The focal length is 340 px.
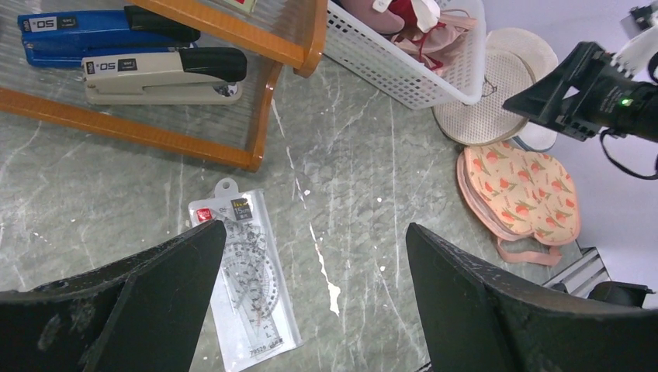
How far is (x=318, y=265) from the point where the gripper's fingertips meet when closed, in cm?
26.1

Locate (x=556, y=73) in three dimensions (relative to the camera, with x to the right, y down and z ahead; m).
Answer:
(0.288, -0.145, 0.417)

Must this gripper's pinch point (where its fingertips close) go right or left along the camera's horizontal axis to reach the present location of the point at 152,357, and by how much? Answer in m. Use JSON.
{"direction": "left", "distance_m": 0.042}

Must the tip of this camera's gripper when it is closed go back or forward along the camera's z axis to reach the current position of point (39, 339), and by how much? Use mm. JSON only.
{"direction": "back", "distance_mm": 94}

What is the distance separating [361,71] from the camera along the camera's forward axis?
0.505 metres

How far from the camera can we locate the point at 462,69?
52.9 cm

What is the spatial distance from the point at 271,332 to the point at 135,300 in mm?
294

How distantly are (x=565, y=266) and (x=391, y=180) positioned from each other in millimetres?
441

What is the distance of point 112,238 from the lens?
0.307 m

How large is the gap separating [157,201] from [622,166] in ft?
2.717

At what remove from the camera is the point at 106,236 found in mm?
305

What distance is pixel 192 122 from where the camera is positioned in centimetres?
37.2

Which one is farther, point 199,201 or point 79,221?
point 199,201

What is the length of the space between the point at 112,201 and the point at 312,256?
0.707ft

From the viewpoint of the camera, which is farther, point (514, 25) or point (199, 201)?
point (514, 25)

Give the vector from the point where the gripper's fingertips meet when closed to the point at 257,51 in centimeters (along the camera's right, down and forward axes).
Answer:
(-4.9, -12.3, 10.9)

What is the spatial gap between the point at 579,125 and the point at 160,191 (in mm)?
508

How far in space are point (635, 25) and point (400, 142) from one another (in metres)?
0.307

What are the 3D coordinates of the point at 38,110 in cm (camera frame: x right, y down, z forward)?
(-25.3, -6.8, 28.9)

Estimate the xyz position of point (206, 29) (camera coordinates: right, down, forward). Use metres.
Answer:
(-0.088, -0.115, 0.241)

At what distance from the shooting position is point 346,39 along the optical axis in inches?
17.52

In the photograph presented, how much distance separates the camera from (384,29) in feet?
1.521

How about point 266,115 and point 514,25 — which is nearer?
point 266,115

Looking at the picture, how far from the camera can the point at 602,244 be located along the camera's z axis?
0.719 meters

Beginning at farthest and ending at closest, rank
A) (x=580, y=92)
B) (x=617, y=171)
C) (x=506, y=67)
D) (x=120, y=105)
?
(x=617, y=171) → (x=506, y=67) → (x=580, y=92) → (x=120, y=105)

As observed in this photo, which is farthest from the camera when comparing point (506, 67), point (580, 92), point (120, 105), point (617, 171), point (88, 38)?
point (617, 171)

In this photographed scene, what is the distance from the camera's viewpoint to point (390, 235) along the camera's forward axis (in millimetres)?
465
